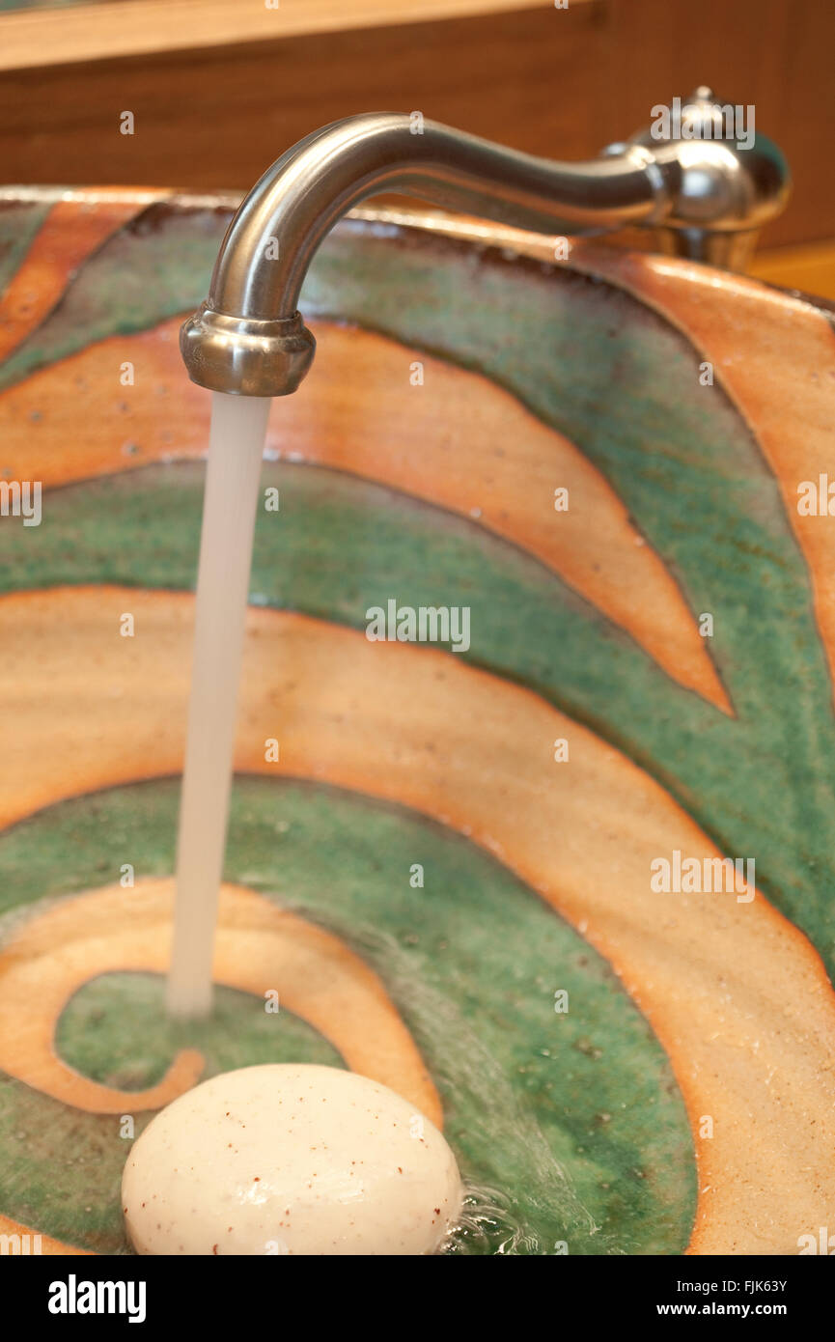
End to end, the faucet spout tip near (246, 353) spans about 0.029 metres.
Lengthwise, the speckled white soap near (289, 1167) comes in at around 0.074 metres.
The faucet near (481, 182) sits 0.533 metres from the camera.
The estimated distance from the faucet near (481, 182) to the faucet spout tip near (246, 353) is 0.094 metres.
